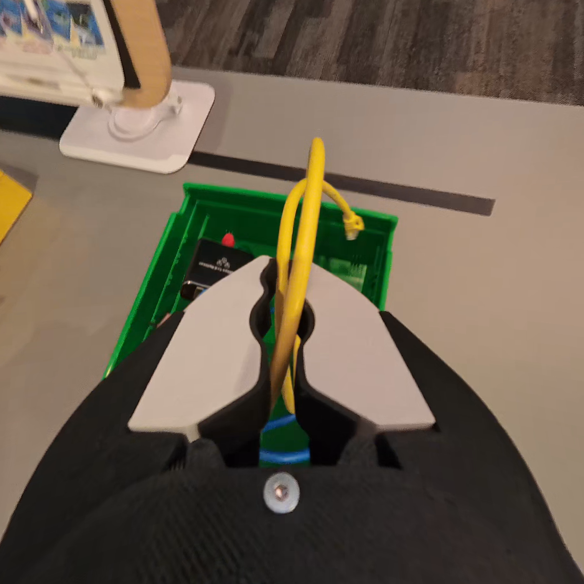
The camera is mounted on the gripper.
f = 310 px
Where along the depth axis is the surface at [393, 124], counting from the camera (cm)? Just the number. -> 41.4
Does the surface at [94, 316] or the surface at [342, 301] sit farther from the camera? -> surface at [94, 316]
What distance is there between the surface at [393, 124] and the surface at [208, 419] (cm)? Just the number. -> 46.0
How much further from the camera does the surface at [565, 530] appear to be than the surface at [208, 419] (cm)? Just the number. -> 21.9
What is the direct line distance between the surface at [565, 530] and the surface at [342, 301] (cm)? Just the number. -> 35.4
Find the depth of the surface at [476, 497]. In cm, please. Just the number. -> 5.6
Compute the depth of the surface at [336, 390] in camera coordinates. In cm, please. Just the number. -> 7.3
